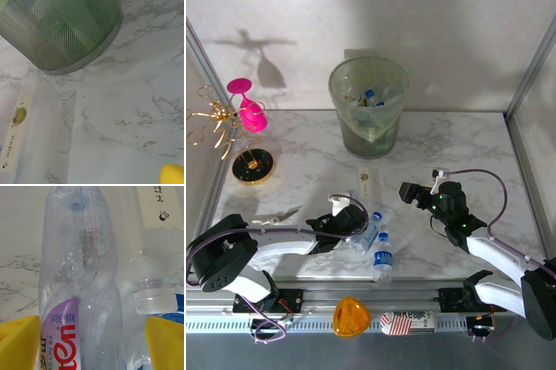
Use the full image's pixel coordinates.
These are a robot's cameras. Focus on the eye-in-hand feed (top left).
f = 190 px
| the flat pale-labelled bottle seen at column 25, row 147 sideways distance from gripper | 0.058 m left. |
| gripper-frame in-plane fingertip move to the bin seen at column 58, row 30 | 0.017 m left / 0.054 m up. |
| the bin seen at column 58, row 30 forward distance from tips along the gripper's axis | 0.224 m. |
